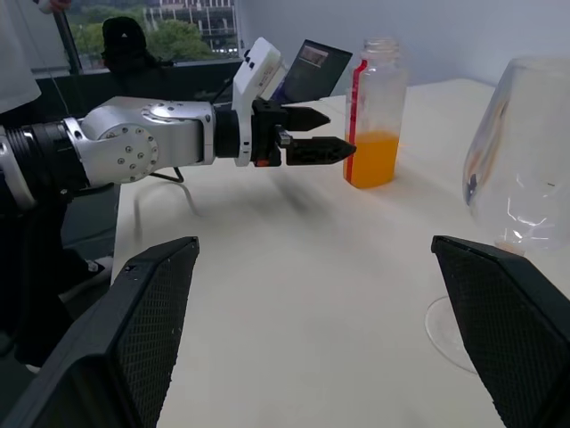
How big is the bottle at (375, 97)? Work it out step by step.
Real size ≈ 16.8 cm
Edges: (363, 188), (384, 39)
Apparent size = √((384 - 363)² + (188 - 39)²) = 150 px
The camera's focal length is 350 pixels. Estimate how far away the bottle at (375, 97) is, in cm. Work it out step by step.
Distance from the camera = focal length × real size / apparent size = 350 × 16.8 / 150 = 39.2 cm
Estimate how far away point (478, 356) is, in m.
0.082
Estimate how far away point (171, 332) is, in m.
0.076
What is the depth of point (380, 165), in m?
0.428
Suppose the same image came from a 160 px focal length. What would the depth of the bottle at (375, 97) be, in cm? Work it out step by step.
Distance from the camera = focal length × real size / apparent size = 160 × 16.8 / 150 = 17.9 cm
